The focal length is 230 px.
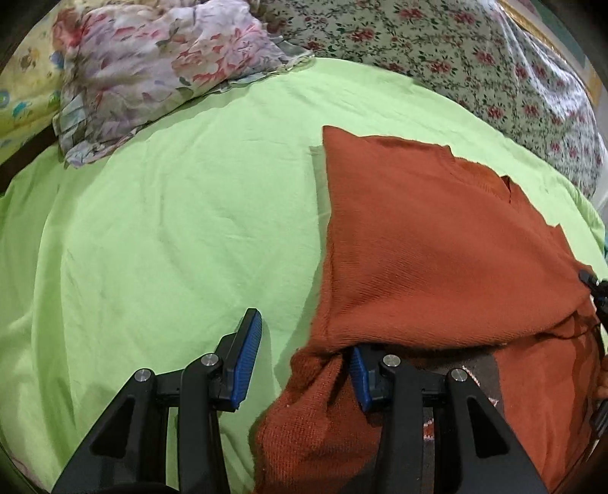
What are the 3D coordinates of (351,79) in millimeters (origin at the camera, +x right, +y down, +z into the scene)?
(89, -320, 334)

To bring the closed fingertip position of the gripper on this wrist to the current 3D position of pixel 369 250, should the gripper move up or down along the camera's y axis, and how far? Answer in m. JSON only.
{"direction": "up", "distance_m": 0.037}

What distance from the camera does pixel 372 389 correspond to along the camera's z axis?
67 millimetres

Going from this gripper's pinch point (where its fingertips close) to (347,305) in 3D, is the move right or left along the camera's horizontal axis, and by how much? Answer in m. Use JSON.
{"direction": "right", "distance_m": 0.024}

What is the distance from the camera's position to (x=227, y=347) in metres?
0.085

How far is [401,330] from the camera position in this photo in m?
0.099

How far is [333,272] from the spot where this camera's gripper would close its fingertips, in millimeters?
30

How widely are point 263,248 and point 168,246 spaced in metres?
0.067

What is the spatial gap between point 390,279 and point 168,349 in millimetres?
130

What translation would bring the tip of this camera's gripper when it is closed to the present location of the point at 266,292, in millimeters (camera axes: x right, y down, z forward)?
(-21, -12, 4)

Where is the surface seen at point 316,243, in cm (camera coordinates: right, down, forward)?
(0.9, -0.8, 15.8)

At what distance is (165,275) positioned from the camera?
13.0 cm

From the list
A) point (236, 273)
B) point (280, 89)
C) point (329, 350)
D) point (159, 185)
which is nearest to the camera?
point (329, 350)

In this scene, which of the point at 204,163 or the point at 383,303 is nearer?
the point at 383,303

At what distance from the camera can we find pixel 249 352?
0.091 metres

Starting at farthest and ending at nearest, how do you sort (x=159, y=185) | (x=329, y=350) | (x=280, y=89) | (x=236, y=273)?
(x=280, y=89) > (x=159, y=185) > (x=236, y=273) > (x=329, y=350)

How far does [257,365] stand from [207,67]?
0.382 m

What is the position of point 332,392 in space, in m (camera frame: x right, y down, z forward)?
(0.015, 0.068, 0.099)

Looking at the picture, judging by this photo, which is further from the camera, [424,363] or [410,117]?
[410,117]

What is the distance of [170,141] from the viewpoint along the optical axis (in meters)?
0.215

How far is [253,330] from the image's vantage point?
10.3 centimetres

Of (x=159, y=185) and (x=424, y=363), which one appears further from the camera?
(x=159, y=185)

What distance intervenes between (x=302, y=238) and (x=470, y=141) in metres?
0.406

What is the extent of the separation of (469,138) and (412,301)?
0.417 metres

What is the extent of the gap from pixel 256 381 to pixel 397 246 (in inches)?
4.31

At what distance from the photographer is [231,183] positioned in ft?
0.600

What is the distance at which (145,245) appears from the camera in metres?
0.140
